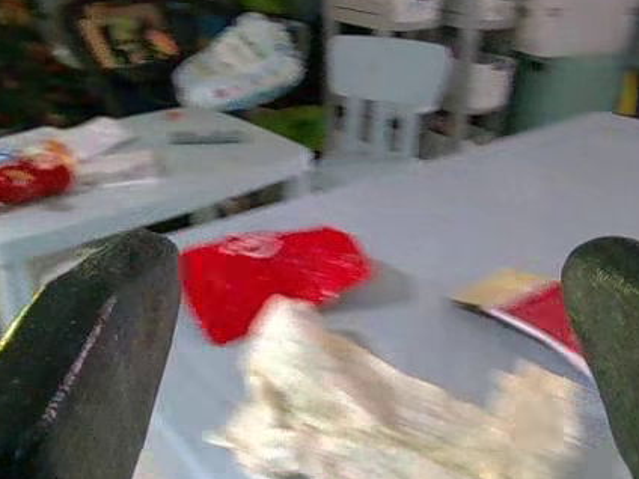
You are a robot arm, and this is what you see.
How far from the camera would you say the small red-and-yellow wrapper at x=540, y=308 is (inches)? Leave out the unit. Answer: 14.2
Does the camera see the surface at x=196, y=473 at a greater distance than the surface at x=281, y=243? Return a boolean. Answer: False
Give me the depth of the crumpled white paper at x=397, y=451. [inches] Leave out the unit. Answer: 9.7
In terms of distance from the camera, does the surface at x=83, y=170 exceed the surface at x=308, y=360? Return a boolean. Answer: True
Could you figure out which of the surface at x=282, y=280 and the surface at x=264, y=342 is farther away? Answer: surface at x=282, y=280
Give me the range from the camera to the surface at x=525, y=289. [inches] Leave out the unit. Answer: 15.1
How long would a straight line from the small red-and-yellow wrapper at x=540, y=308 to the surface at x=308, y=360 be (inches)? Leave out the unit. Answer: 6.2
